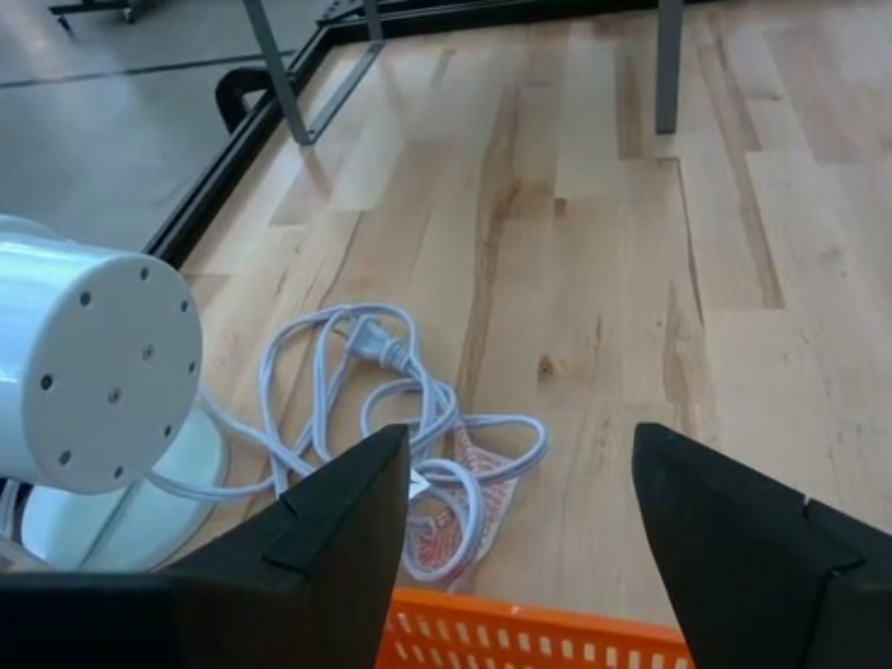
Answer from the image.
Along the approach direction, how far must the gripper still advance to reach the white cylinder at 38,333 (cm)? About 7.9 cm.
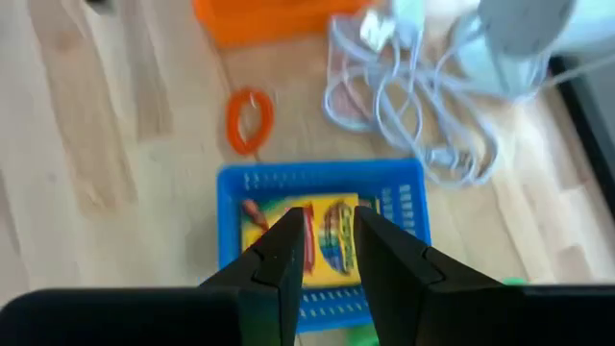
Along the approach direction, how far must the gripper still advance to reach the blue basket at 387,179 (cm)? About 14.4 cm.
